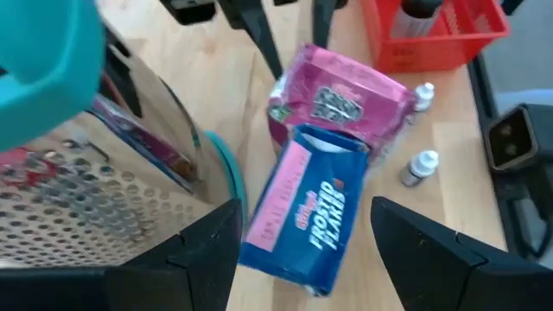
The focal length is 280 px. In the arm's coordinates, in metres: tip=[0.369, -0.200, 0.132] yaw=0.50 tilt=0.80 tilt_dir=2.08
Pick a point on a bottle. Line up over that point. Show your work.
Bottle: pixel (419, 168)
Spot straight below the gripper: (302, 214)
Offset right in the picture: about 0.099 m
Offset up in the picture: about 0.058 m
Picture right, in the arm's axes = (cos(yaw), sin(yaw)) = (cos(0.50), sin(0.50)) = (0.878, 0.479)
Picture up, in the arm's axes = (-sin(yaw), cos(yaw)) = (-0.479, 0.878)
Move = offset right * picture right + offset up * picture up = 0.099 * (0.878, 0.479) + 0.058 * (-0.479, 0.878) = (0.059, 0.098) m
New position = tip + move = (0.369, -0.200) + (0.059, 0.098) = (0.428, -0.102) m
Distance to move = sqrt(0.059^2 + 0.098^2) = 0.114 m
Lined up to begin with (within 0.02 m)? 0.114 >= 0.02, so no
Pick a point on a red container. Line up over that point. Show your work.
Red container: pixel (471, 22)
Spot straight below the gripper: (302, 214)
Offset right in the picture: about 0.180 m
Offset up in the picture: about 0.213 m
Picture right, in the arm's axes = (cos(yaw), sin(yaw)) = (cos(0.50), sin(0.50)) = (0.878, 0.479)
Picture up, in the arm's axes = (-sin(yaw), cos(yaw)) = (-0.479, 0.878)
Move = offset right * picture right + offset up * picture up = 0.180 * (0.878, 0.479) + 0.213 * (-0.479, 0.878) = (0.056, 0.273) m
New position = tip + move = (0.369, -0.200) + (0.056, 0.273) = (0.425, 0.073) m
Distance to move = sqrt(0.056^2 + 0.273^2) = 0.279 m
Lined up to begin with (within 0.02 m)? 0.279 >= 0.02, so no
